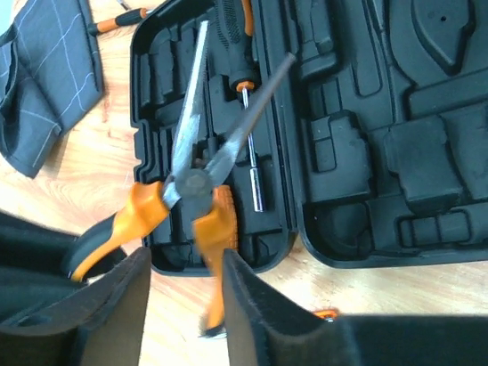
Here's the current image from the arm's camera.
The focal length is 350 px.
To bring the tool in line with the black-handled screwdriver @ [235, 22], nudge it right.
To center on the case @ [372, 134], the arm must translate right.
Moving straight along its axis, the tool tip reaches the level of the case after 10.5 cm.
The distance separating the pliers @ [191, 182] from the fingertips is 3.4 cm.
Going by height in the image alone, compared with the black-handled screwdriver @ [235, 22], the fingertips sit lower.
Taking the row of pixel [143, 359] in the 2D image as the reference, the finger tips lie above it.
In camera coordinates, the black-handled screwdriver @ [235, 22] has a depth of 27.4 cm.
